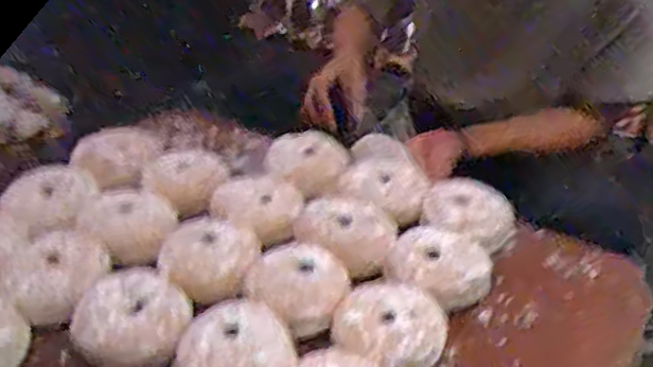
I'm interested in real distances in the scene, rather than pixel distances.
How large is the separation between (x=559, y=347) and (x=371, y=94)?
44.0cm

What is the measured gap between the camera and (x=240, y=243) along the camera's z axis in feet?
1.91

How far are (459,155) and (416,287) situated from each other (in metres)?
0.46

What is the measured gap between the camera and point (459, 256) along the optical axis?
591mm

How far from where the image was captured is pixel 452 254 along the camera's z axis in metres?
0.59

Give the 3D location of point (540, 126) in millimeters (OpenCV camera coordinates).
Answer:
(294, -78, 943)

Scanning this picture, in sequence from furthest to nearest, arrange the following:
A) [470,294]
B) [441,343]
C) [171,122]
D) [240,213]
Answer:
[171,122], [240,213], [470,294], [441,343]

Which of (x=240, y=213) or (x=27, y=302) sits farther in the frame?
(x=240, y=213)

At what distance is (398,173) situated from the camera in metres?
0.71

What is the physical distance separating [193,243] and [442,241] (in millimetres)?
216

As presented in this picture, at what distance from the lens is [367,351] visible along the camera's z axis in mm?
509

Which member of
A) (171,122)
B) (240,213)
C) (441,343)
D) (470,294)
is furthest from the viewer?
(171,122)

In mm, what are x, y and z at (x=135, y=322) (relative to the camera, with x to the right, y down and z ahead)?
(-146, 107, 529)

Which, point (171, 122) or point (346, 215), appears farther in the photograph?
point (171, 122)

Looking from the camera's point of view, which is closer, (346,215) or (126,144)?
(346,215)

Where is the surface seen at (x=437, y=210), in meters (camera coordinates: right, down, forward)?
(0.104, 0.025, 0.643)

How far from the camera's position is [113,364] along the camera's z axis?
51.5 cm

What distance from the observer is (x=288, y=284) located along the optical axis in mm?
550

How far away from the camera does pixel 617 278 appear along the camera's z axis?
63.6 centimetres

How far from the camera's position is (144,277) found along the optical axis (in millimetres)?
564

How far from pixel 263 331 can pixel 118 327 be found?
0.11 meters

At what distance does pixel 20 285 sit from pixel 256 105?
17.71 inches

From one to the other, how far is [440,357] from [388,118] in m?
0.50
